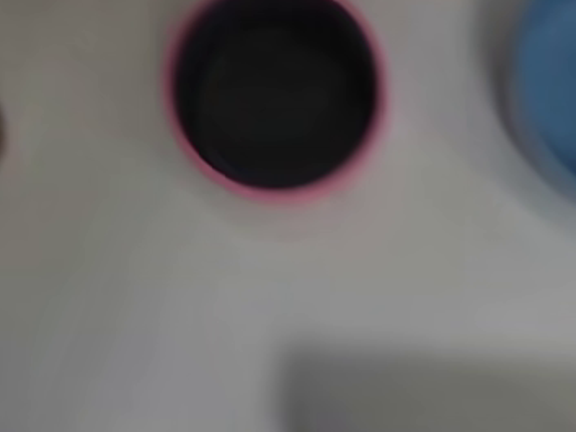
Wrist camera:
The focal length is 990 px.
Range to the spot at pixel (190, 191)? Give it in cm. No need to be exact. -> 43 cm
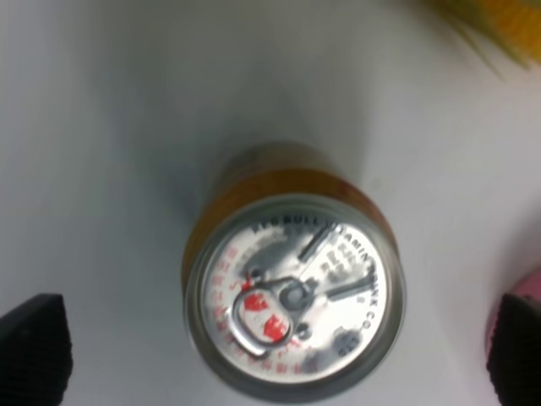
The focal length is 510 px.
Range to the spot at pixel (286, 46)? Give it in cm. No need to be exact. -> 20 cm
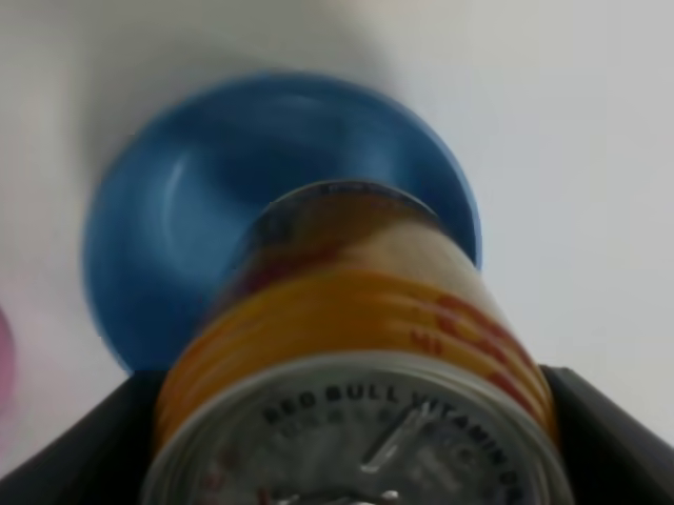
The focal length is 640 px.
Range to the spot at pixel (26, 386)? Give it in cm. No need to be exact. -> 25 cm
